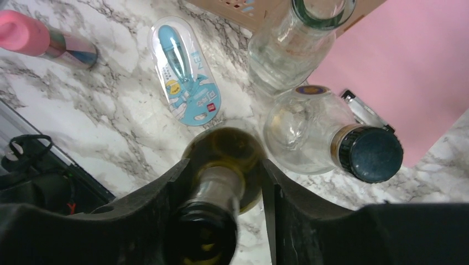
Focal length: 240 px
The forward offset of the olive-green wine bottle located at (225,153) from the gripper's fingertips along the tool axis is 0.016 meters.
